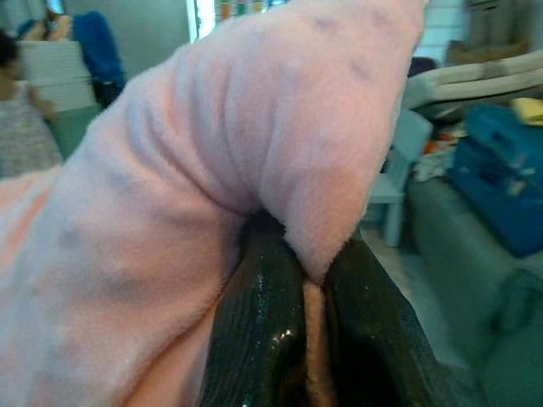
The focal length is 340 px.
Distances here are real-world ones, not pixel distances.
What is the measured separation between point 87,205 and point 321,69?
0.068 m

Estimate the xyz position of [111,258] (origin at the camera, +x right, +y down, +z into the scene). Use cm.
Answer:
(-3.9, 1.3, 8.4)

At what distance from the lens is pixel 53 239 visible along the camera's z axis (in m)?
0.089

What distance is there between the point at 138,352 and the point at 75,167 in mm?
57

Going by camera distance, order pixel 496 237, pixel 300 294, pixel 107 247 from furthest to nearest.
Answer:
pixel 496 237, pixel 107 247, pixel 300 294

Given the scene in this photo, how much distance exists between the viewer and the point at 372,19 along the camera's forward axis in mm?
91

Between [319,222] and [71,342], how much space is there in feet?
0.216

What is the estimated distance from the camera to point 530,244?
82.2 cm

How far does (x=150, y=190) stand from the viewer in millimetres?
89

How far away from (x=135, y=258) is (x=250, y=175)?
35mm

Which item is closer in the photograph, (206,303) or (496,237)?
(206,303)

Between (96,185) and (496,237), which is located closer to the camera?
(96,185)

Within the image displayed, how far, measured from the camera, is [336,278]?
0.216ft

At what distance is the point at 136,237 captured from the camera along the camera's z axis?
0.281 feet

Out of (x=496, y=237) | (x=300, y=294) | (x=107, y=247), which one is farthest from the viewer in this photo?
(x=496, y=237)

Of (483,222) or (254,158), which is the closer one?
(254,158)

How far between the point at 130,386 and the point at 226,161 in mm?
58

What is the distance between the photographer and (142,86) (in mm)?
105

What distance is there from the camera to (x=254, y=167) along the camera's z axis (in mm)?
82

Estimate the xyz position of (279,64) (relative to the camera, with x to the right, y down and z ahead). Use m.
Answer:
(0.002, -0.032, 0.080)

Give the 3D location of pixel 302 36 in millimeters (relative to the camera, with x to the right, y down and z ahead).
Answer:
(7, -41, 84)

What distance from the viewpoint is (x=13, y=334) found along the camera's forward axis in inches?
3.49
